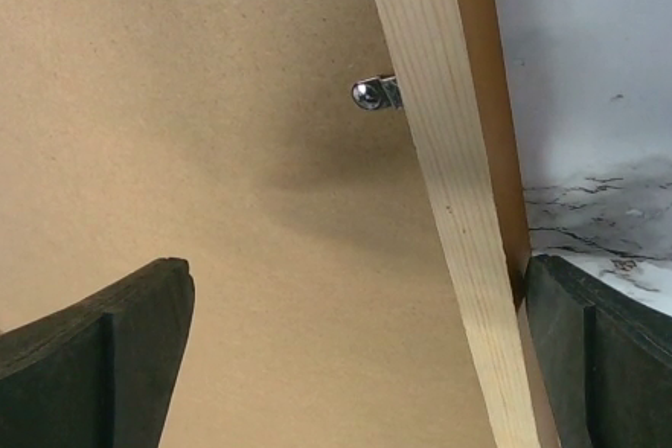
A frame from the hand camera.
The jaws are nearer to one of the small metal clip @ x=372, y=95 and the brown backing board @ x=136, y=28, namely the small metal clip.
